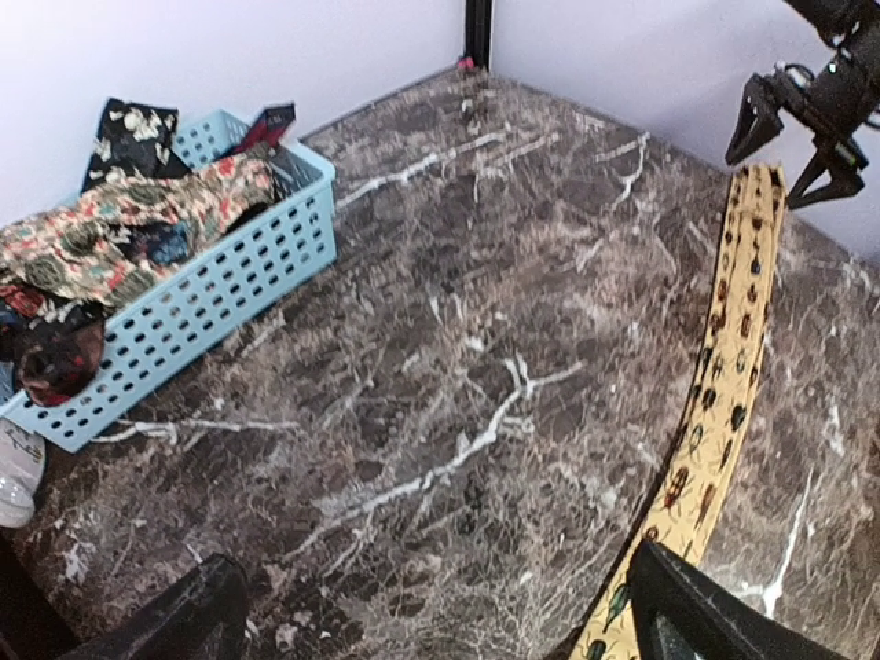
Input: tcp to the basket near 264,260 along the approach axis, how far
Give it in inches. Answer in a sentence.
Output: The approach-axis offset between the TCP and the basket near 264,260 is 9.7 inches.
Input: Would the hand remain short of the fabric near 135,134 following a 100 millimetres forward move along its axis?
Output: yes
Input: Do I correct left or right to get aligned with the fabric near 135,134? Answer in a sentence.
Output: With respect to the fingers, the fabric near 135,134 is located on the left.
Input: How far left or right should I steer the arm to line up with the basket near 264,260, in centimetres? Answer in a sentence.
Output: The left/right displacement of the basket near 264,260 relative to the tool tip is 11.9 centimetres left.
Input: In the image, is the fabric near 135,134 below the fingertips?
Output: No.
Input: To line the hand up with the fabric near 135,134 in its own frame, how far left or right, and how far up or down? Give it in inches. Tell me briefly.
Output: Move 10.1 inches left and 4.3 inches up.
